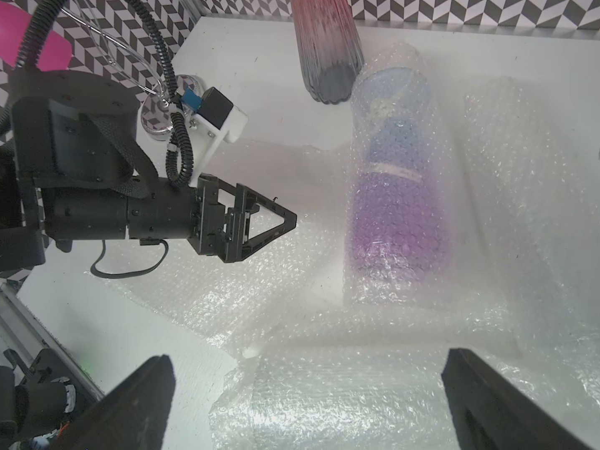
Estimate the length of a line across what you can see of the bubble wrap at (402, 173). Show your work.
True size ≈ 28.3 cm
Endpoints: (397, 302), (407, 45)
Size in the image = √((407 - 397)² + (302 - 45)²) = 257 px
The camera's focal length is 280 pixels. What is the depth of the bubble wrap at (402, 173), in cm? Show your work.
Distance = focal length × true size / size in the image = 280 × 28.3 / 257 = 30.8 cm
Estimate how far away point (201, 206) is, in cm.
25.2
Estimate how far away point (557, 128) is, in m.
0.345
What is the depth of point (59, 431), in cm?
37.5
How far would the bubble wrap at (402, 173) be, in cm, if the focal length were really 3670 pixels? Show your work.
Distance = focal length × true size / size in the image = 3670 × 28.3 / 257 = 404.1 cm
